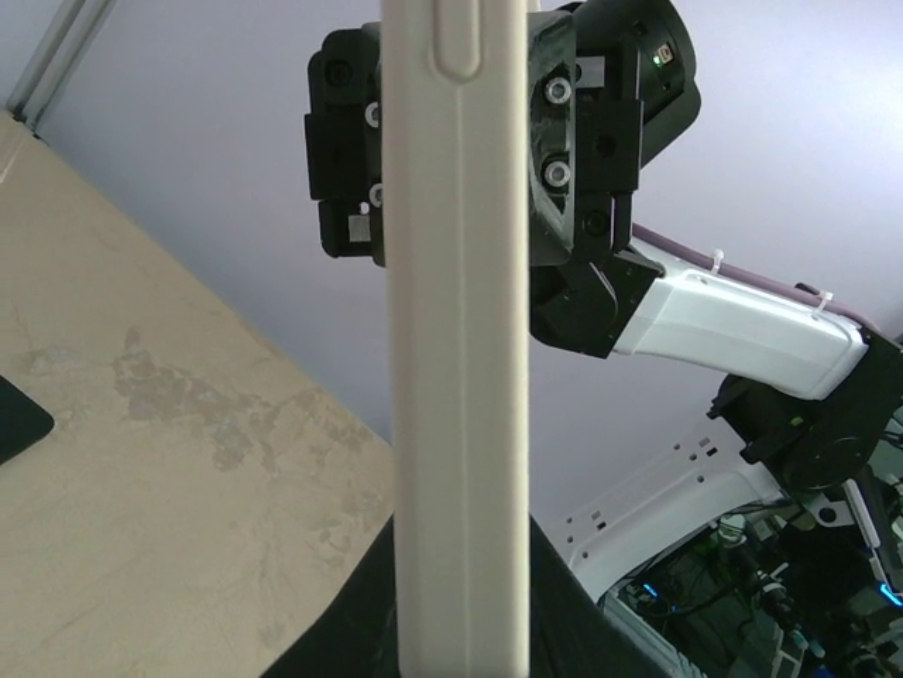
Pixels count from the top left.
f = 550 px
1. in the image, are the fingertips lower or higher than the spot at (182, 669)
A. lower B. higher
B. higher
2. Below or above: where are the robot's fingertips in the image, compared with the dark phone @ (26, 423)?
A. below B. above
A. below
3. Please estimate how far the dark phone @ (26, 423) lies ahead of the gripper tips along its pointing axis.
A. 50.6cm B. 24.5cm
B. 24.5cm
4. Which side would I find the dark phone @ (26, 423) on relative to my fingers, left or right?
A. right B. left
B. left
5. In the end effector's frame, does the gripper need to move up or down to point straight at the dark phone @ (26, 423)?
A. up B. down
B. down
